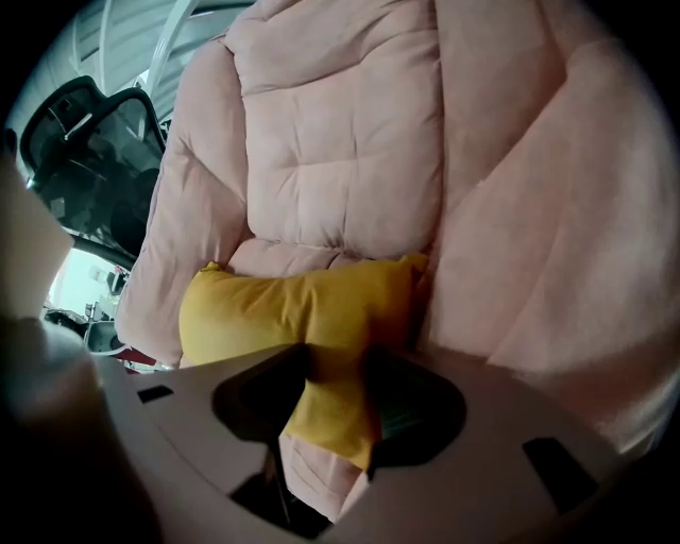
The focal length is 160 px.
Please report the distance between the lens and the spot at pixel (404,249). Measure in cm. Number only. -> 18.6
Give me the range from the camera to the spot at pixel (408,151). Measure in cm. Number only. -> 14.3
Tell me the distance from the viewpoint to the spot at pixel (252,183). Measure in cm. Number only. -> 27.3
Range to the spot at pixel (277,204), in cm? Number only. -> 27.2
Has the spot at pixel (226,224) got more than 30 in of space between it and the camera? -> nope
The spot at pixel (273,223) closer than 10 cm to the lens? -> nope
